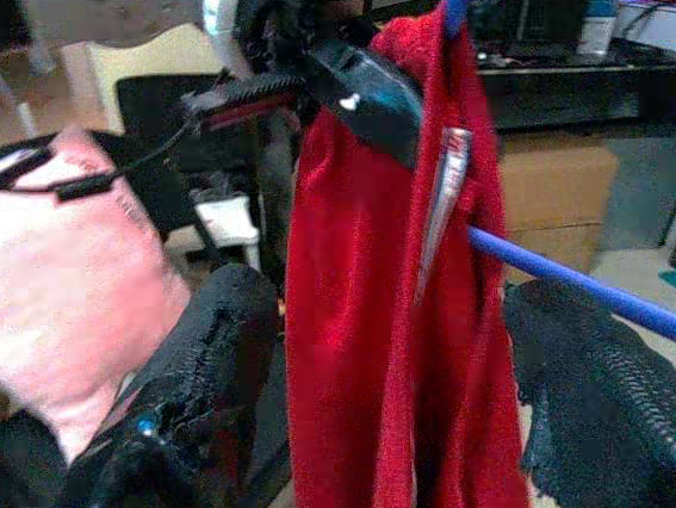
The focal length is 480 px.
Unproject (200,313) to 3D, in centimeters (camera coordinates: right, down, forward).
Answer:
(-2.3, 1.0, 8.0)

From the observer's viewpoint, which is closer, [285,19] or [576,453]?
[576,453]

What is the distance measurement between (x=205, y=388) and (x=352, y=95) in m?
0.11

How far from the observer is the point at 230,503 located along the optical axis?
0.07 meters

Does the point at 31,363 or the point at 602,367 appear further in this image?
the point at 31,363

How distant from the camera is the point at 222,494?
0.224 ft

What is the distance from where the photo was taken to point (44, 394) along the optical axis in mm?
596

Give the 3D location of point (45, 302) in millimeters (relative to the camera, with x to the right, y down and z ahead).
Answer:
(-346, 57, 574)

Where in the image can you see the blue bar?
(615,302)

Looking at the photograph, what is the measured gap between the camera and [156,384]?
66 millimetres

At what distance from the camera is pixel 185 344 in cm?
7.2

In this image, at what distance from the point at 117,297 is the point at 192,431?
629mm

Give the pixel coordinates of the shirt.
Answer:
[414,322]

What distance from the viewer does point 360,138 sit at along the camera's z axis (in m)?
0.15

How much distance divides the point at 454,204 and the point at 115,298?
0.60 metres

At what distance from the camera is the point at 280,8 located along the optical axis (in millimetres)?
165

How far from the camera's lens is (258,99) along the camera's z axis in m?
0.17

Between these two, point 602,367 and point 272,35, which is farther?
point 272,35

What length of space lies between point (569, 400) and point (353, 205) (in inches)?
4.34
